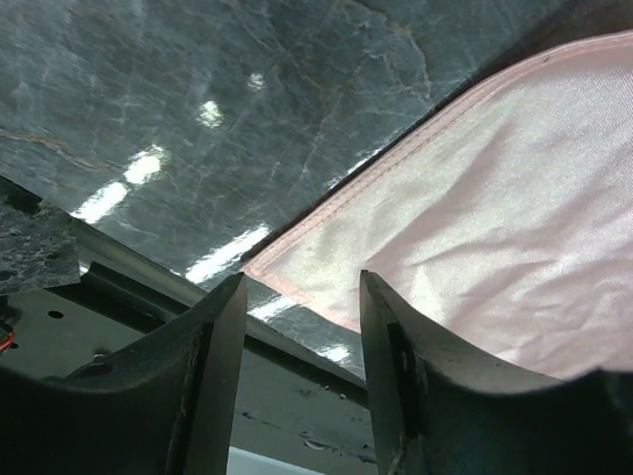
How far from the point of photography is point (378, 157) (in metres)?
0.15

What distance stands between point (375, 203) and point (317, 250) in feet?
0.11

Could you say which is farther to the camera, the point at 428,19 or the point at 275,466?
the point at 275,466

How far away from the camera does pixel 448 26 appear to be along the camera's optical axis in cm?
12.0

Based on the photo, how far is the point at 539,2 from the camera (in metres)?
0.12

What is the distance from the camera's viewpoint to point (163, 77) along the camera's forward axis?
126 millimetres

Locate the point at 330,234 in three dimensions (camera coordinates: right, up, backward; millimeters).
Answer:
(5, 1, -180)

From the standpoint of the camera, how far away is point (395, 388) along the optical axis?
86 mm

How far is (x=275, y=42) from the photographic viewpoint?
0.395ft

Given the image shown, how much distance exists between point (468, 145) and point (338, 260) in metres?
0.07

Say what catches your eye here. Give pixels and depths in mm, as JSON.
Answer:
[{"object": "napkin", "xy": [532, 204], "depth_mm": 173}]

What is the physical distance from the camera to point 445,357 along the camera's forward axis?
3.37 inches

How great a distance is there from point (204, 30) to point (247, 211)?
68mm

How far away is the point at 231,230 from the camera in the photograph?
17.5cm

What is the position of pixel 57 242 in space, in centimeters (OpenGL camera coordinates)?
(-10.2, -0.2, -17.6)

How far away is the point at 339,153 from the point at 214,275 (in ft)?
0.27

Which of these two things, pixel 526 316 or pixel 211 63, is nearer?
pixel 211 63

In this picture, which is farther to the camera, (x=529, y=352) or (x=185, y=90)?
(x=529, y=352)
